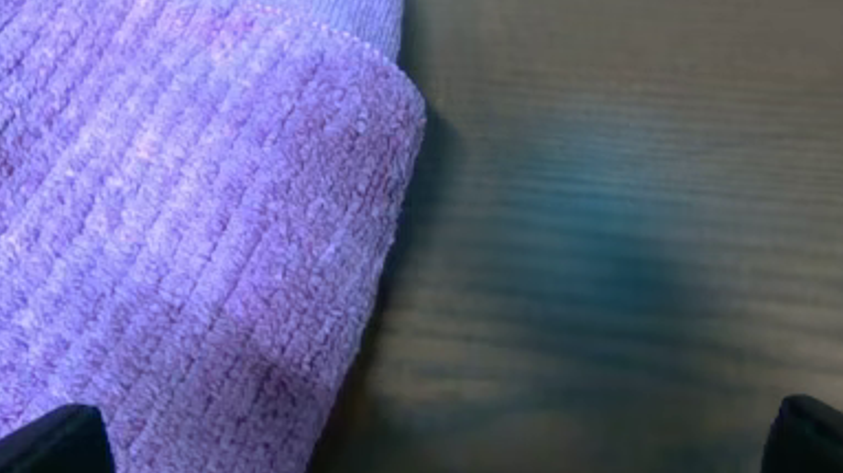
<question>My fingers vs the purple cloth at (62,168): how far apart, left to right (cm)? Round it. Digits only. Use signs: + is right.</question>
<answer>-8</answer>
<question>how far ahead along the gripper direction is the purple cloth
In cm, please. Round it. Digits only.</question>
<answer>7</answer>
